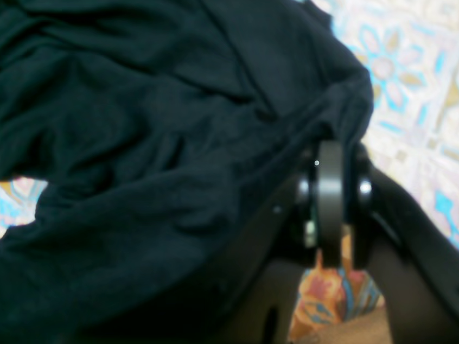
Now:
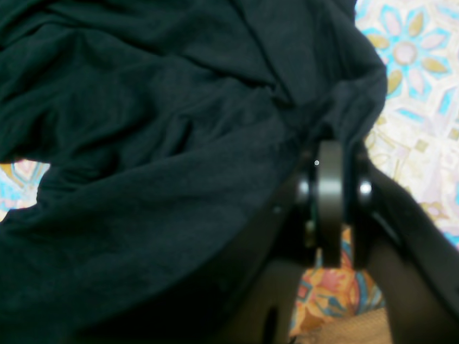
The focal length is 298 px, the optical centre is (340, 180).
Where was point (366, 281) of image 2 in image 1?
[352, 288]
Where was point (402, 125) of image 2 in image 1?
[382, 136]
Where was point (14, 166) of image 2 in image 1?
[13, 184]
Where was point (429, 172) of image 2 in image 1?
[408, 181]
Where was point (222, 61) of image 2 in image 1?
[208, 80]
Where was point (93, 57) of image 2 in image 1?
[85, 79]
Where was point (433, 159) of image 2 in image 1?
[412, 168]
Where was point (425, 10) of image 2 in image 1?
[400, 28]
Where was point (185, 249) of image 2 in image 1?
[175, 261]
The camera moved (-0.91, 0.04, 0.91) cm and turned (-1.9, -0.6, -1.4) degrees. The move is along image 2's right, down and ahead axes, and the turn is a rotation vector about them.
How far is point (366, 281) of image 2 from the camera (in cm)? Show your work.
Match in image 1: (352, 288)
Lens distortion: small
With the camera's turn undone = (352, 288) rotated by (1.9, 0.6, 1.4) degrees = (352, 277)
Shift in x = 352 − 366 = -14 px
Pixels from centre = 352 − 340 = 12 px
Depth = (focal length × move right − pixels from centre × move ahead) / shift = (298 × (-0.91) − 12 × 0.91) / (-14) = (-271.18 − 10.92) / (-14) = -282.1 / (-14) = 20.2 cm
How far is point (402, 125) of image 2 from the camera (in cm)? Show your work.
Match in image 1: (382, 136)
Lens distortion: small
With the camera's turn undone = (382, 136) rotated by (1.9, 0.6, 1.4) degrees = (387, 127)
Shift in x = 387 − 402 = -15 px
Pixels from centre = 387 − 340 = 47 px
Depth = (focal length × move right − pixels from centre × move ahead) / shift = (298 × (-0.91) − 47 × 0.91) / (-15) = (-271.18 − 42.77) / (-15) = -313.95 / (-15) = 20.9 cm
